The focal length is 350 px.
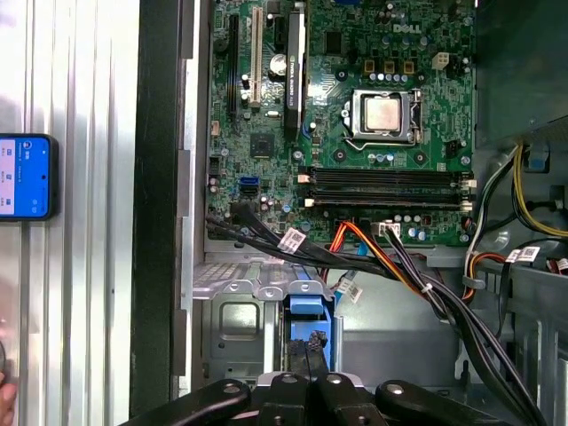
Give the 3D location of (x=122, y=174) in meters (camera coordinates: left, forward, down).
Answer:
(0.154, 0.332, -0.041)

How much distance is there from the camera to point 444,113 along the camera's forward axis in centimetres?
32.6

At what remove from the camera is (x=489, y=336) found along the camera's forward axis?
0.801 ft

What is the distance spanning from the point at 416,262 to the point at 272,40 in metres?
0.245

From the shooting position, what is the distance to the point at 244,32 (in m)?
0.317

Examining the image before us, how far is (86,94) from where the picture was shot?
13.03 inches

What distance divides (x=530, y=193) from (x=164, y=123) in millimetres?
344

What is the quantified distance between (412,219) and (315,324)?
17.9 cm

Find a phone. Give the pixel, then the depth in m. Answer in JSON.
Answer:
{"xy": [26, 175], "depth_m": 0.315}

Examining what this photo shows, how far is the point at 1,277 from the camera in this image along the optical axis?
32.7 centimetres

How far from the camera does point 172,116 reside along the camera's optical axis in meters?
0.161

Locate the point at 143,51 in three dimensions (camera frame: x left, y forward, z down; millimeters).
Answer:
(65, 160, -76)

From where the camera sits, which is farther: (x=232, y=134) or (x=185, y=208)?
(x=232, y=134)

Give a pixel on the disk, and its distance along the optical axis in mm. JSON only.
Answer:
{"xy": [309, 307], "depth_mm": 177}

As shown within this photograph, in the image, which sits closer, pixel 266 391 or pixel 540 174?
pixel 266 391

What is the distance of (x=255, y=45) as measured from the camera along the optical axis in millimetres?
313

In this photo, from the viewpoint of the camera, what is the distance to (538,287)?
24.1 centimetres

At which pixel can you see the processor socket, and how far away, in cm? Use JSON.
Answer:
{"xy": [383, 114], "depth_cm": 31.9}

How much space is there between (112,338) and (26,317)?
0.083 m

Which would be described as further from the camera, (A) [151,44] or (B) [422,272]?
(B) [422,272]
